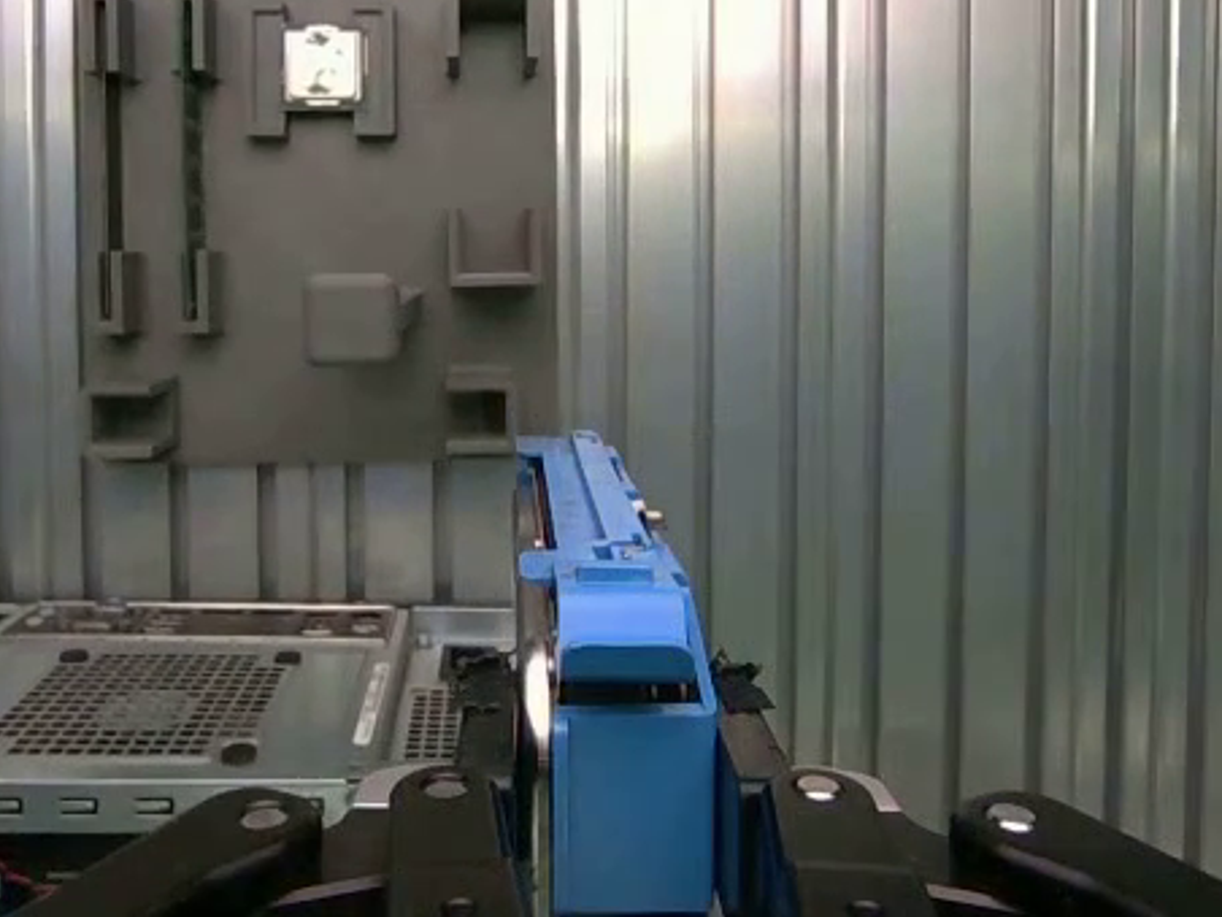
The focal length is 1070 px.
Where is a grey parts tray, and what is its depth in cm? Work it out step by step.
Location: (317, 147)
Edges: (83, 218), (553, 214)
Size in pixels = √((553 − 83)² + (218 − 214)²) = 470 px
Actual size ≈ 20.4 cm
Depth = focal length × actual size ÷ size in pixels = 1070 × 20.4 ÷ 470 = 46.4 cm
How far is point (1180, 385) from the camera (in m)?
0.50
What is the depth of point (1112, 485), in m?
0.50
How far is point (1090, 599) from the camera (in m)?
0.50
